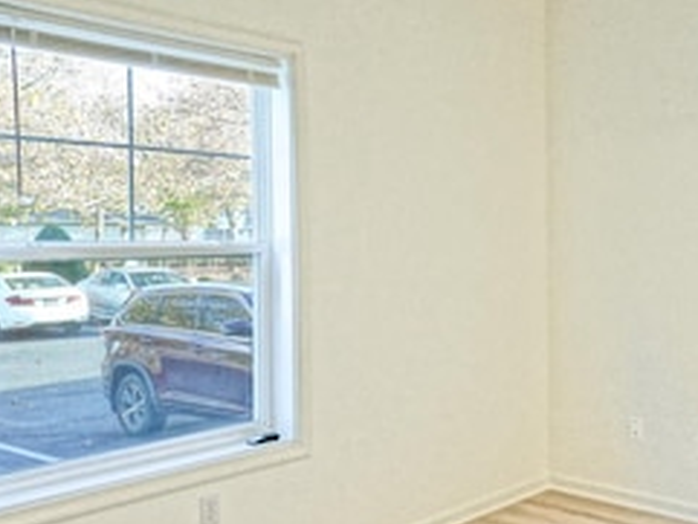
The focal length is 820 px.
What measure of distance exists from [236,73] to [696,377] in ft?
8.14

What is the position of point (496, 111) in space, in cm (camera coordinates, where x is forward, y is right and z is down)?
(413, 78, -78)

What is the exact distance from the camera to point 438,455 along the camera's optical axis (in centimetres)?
391

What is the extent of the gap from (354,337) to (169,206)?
36.7 inches

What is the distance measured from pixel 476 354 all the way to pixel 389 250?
30.8 inches

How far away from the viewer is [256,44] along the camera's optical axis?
324 cm

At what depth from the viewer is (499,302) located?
417cm

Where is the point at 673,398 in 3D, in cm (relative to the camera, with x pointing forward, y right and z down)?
(381, 161, 68)

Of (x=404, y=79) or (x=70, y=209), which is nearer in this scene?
(x=70, y=209)

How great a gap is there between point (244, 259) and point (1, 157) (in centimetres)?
92

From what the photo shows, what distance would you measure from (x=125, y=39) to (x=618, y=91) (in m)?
2.34

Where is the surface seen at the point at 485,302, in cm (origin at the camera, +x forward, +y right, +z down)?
(410, 71, 20)

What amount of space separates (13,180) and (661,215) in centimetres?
274

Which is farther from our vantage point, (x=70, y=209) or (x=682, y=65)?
(x=682, y=65)

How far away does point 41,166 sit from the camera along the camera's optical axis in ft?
9.51

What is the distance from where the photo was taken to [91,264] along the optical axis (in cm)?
301

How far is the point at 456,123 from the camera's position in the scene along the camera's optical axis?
3945 millimetres

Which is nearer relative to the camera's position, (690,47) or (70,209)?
(70,209)

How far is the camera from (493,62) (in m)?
4.11

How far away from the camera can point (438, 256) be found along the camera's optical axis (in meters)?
3.89

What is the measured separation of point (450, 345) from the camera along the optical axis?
13.0 ft
